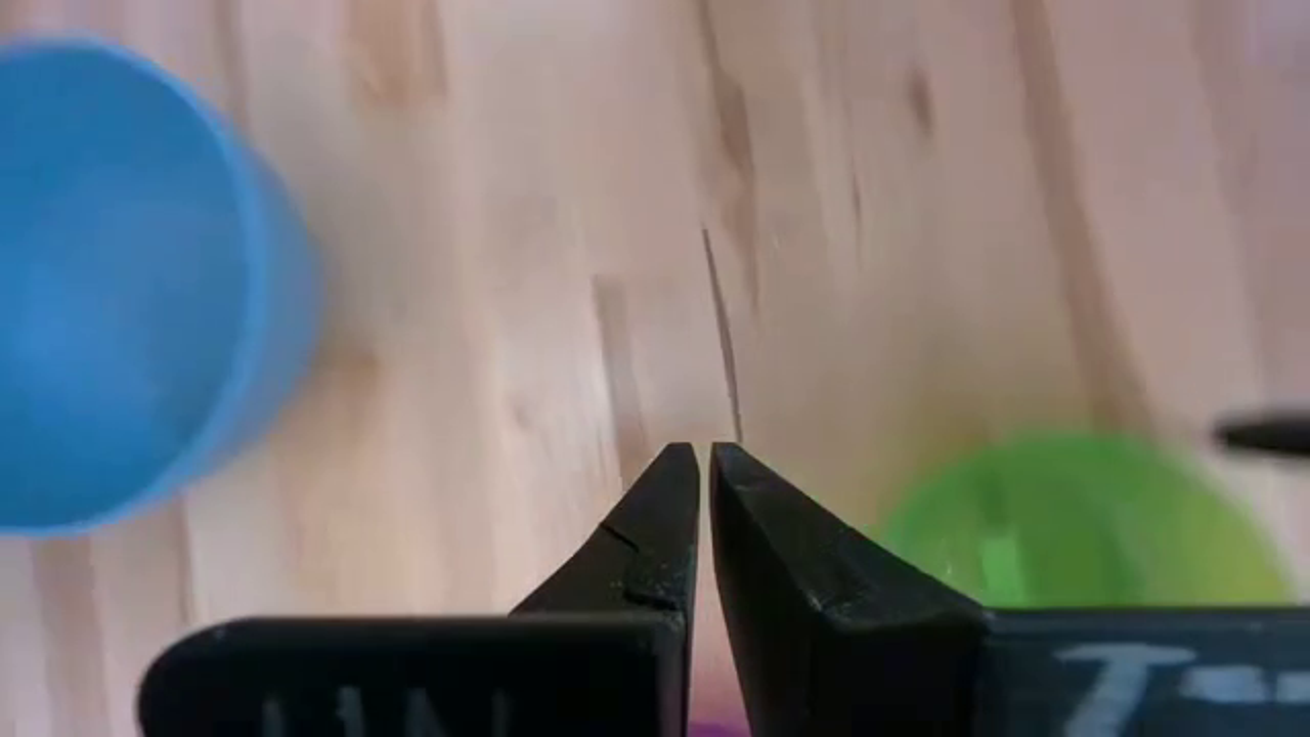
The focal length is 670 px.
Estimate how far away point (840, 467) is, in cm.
23.6
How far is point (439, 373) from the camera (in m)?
0.26
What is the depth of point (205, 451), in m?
0.19
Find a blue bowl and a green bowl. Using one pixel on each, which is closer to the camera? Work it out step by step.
Blue bowl: at (160, 275), depth ≈ 25.9 cm
Green bowl: at (1071, 521), depth ≈ 22.6 cm
Comparison: 22.6 < 25.9
Closer: green bowl
